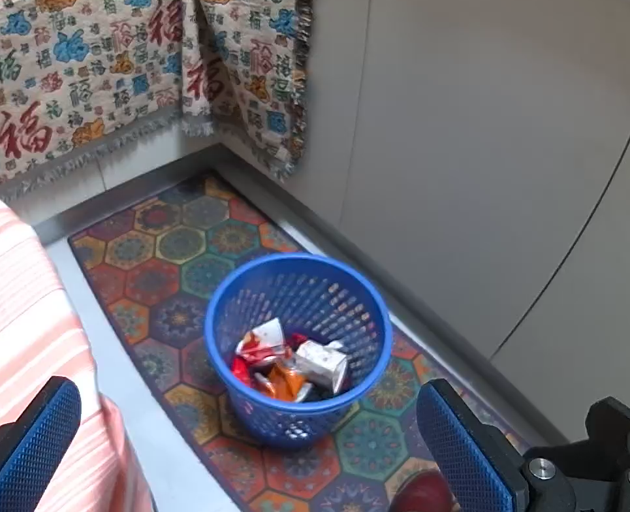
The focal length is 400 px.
Point to a patterned cloth, then give the depth in cm. (Use n/a if it's out of view.)
(21,49), 54.0 centimetres
